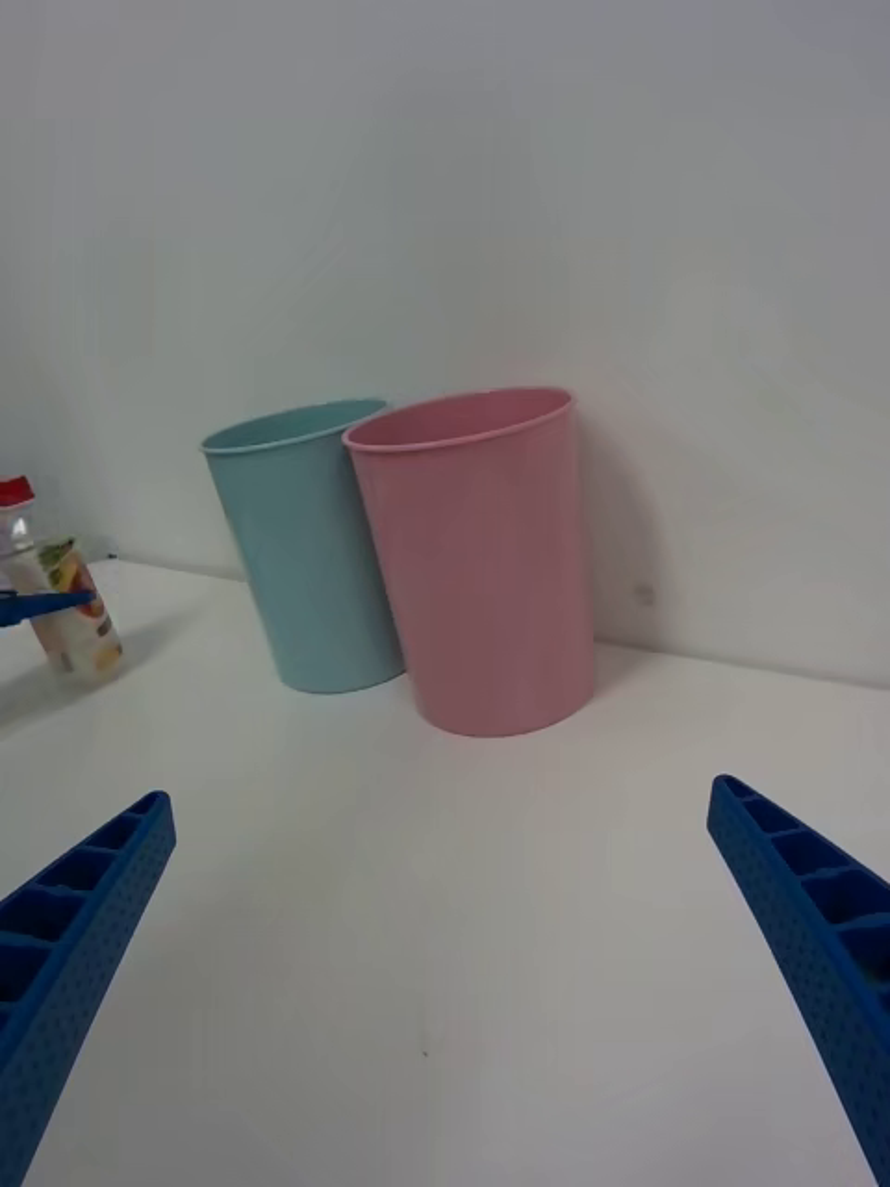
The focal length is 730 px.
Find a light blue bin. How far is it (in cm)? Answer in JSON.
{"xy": [306, 546], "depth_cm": 57.1}
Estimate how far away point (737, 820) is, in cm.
13.8
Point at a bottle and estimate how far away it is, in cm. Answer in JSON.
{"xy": [65, 622], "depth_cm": 71.2}
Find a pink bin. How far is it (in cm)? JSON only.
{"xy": [481, 557], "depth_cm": 47.0}
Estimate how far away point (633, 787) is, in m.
0.458
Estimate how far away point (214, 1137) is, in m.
0.307
